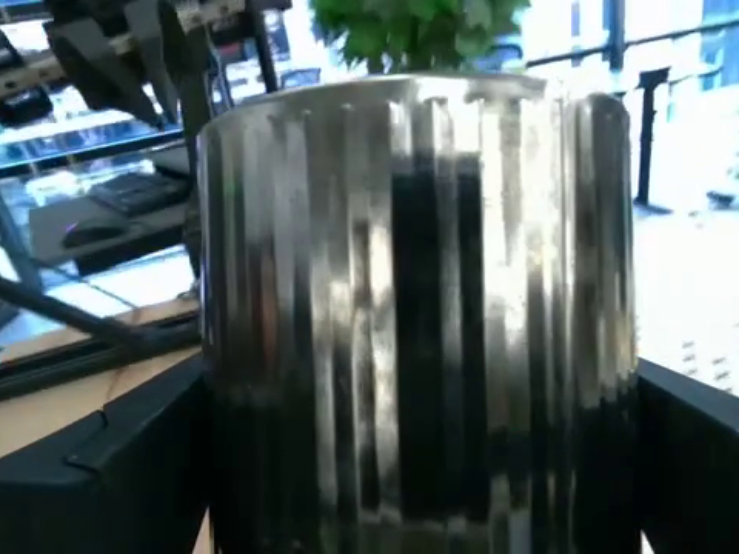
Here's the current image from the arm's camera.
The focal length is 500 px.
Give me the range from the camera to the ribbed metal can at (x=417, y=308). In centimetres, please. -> 6.3
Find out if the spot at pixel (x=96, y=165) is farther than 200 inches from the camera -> No.
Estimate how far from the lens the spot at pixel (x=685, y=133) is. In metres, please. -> 4.314
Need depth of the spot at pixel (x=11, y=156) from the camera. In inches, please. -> 121.2
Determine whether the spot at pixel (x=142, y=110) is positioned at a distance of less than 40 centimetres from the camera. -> Yes.
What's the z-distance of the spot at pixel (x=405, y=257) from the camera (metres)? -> 0.063
